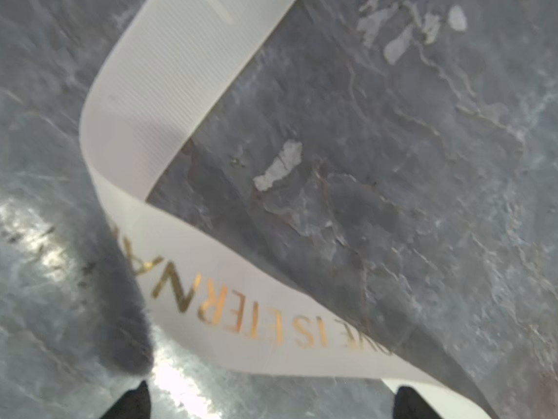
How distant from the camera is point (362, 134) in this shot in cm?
10.5

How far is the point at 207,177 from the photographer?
0.09 meters

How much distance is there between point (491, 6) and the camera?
108 millimetres

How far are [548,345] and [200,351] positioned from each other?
0.549ft

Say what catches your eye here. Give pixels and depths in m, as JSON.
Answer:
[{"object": "lettered ribbon", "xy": [175, 85], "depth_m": 0.085}]

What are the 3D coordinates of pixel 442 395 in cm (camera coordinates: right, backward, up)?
(7.1, -14.5, -7.6)

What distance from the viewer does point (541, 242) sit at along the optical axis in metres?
0.14

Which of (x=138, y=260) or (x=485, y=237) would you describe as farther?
(x=485, y=237)

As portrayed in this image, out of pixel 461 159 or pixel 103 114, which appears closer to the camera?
pixel 103 114

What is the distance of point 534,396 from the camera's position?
0.17 metres

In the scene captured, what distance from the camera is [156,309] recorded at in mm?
96

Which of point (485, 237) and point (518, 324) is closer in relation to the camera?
point (485, 237)

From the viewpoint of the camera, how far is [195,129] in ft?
0.29

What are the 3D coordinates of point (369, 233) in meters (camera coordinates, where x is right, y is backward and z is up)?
(0.031, -0.115, -0.008)

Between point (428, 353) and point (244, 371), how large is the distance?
0.262 ft

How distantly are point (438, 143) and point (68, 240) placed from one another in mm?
117

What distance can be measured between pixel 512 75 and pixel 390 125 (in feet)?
0.16

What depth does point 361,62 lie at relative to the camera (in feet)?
0.33
